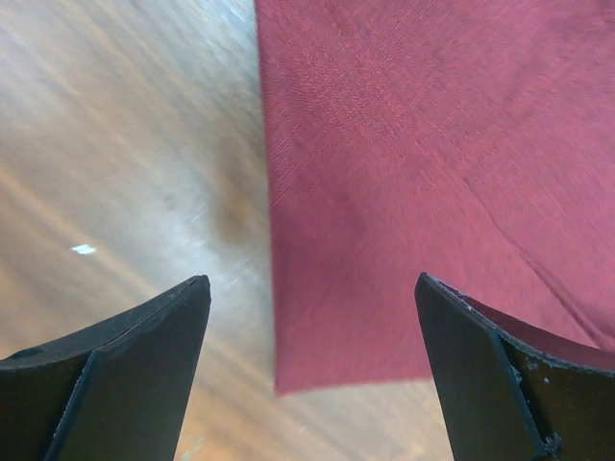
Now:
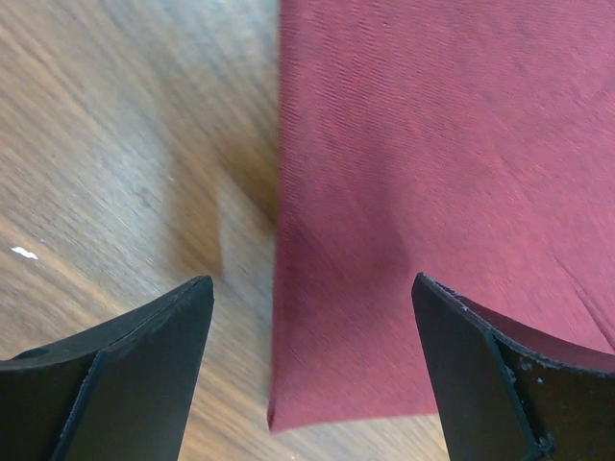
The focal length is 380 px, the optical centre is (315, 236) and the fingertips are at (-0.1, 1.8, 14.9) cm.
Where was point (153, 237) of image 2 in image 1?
[177, 232]
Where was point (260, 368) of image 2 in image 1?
[267, 343]
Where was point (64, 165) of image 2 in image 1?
[113, 182]
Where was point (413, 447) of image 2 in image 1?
[409, 421]
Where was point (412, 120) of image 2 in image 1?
[362, 128]
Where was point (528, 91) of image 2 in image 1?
[451, 101]
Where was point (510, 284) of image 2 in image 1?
[468, 258]
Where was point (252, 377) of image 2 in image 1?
[260, 352]
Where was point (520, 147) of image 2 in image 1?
[452, 142]
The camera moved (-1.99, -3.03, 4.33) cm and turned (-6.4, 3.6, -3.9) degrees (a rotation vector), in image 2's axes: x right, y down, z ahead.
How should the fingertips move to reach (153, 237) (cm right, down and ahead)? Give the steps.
In image 1: (177, 232)
Lens distortion: small
With the camera's turn undone = (177, 232) rotated by (6.4, -3.6, 3.9) degrees = (150, 178)
Shift in y = 178 − 237 = -59 px
Pixels from centre = 178 − 236 = -58 px
Depth = (focal length × move down − pixels from centre × move ahead) ÷ shift = (380 × (-3.03) − (-58) × 4.33) ÷ (-59) = (-1151.4 − (-251.14)) ÷ (-59) = -900.26 ÷ (-59) = 15.3 cm
Right of the camera = (x − centre x) × depth ÷ focal length = (153 − 315) × 15.3 ÷ 380 = -6.5 cm
Down from the camera = (y − centre y) × depth ÷ focal length = (237 − 236) × 15.3 ÷ 380 = 0.0 cm
From the fingertips = (right, down, depth) − fingertips = (-6.5, 0.0, 15.3) − (-0.1, 1.8, 14.9) = (-6.4, -1.8, 0.4) cm
Would the fingertips close on that exact spot? no
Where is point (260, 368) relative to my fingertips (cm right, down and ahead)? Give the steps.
In image 1: (267, 343)
Lens distortion: small
With the camera's turn undone = (267, 343) rotated by (6.4, -3.6, 3.9) degrees = (238, 295)
Shift in y = 295 − 368 = -73 px
Pixels from centre = 295 − 236 = 59 px
Depth = (focal length × move down − pixels from centre × move ahead) ÷ shift = (380 × (-3.03) − 59 × 4.33) ÷ (-73) = (-1151.4 − 255.47) ÷ (-73) = -1406.87 ÷ (-73) = 19.3 cm
Right of the camera = (x − centre x) × depth ÷ focal length = (260 − 315) × 19.3 ÷ 380 = -2.8 cm
Down from the camera = (y − centre y) × depth ÷ focal length = (368 − 236) × 19.3 ÷ 380 = 6.7 cm
From the fingertips = (right, down, depth) − fingertips = (-2.8, 6.7, 19.3) − (-0.1, 1.8, 14.9) = (-2.7, 4.9, 4.4) cm
Would the fingertips close on that exact spot? no
